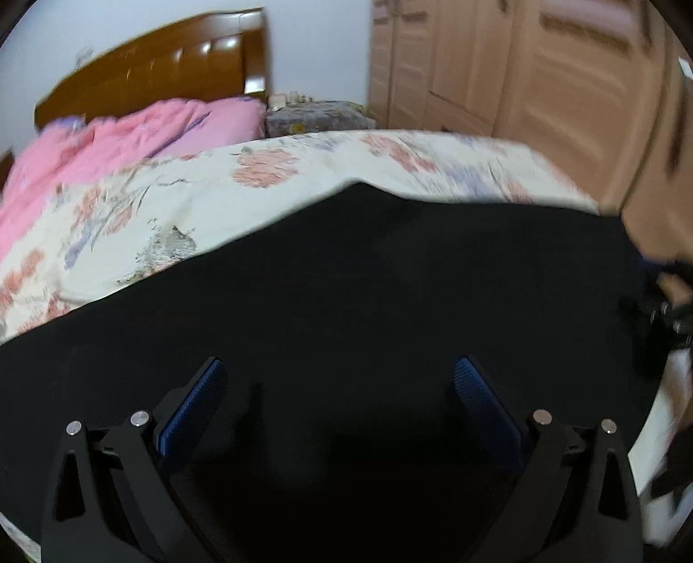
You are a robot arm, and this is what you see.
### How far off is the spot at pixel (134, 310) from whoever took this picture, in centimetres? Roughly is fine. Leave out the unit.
16

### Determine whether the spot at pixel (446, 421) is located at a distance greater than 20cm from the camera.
no

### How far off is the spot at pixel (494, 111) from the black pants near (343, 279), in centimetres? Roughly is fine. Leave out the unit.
72

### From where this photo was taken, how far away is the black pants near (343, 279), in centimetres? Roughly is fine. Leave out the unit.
19

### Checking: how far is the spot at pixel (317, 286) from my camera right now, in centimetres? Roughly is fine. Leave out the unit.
18

